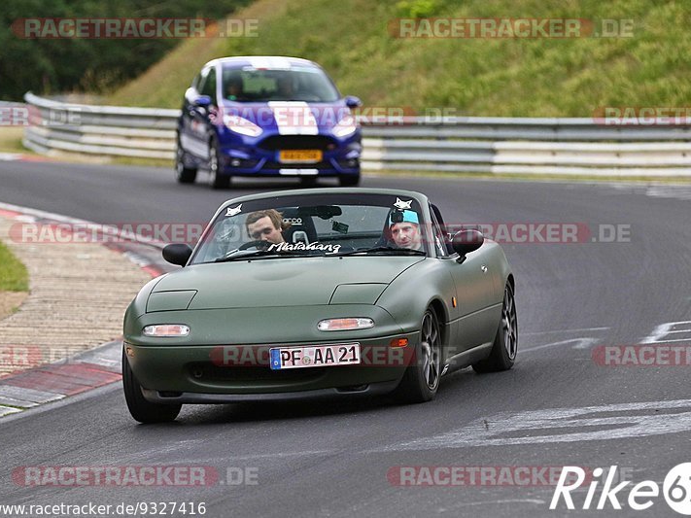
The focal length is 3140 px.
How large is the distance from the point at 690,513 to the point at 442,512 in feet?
3.22

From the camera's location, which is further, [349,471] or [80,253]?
[80,253]

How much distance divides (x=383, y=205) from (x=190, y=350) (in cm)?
304

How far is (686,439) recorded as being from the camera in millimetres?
14100

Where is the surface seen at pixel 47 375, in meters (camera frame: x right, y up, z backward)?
(-2.02, -0.79, -21.23)

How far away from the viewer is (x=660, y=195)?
136 ft

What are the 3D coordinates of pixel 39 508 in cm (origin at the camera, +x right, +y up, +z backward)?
(-126, -102, -1287)

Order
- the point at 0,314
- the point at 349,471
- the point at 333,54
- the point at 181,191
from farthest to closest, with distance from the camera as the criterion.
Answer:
the point at 333,54 > the point at 181,191 > the point at 0,314 > the point at 349,471

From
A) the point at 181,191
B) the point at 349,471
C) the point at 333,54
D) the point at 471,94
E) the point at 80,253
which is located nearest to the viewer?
the point at 349,471

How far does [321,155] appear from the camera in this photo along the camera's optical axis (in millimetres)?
43687

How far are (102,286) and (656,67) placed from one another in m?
31.8

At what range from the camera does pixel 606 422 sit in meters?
15.3

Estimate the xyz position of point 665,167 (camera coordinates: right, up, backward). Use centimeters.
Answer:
(487, 139, -4780)

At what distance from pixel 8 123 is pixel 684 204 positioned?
41.4 meters

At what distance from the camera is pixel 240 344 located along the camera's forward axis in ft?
53.2

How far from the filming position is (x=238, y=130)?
44.1m

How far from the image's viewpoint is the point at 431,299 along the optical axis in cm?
1724

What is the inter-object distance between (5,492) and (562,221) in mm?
22839

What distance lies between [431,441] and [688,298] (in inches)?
421

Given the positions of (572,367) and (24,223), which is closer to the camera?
(572,367)

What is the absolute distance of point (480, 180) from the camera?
48227mm

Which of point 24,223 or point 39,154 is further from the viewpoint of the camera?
point 39,154

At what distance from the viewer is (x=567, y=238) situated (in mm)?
33978
